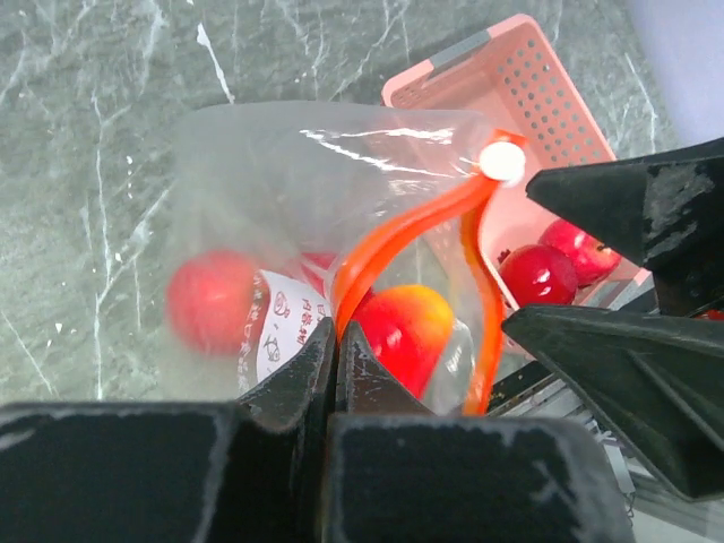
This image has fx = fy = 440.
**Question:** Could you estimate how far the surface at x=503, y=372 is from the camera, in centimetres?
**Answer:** 47.2 centimetres.

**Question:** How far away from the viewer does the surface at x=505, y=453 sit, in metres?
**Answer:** It's 0.032 metres away.

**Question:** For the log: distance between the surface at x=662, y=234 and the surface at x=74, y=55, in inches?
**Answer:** Around 17.3 inches, point to point.

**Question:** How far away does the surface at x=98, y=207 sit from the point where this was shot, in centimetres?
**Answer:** Around 35.4 centimetres.

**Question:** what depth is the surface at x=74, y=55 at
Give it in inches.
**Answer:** The camera is 14.2 inches from the surface at x=74, y=55.

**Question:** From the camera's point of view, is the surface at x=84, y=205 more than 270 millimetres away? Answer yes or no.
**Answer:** yes

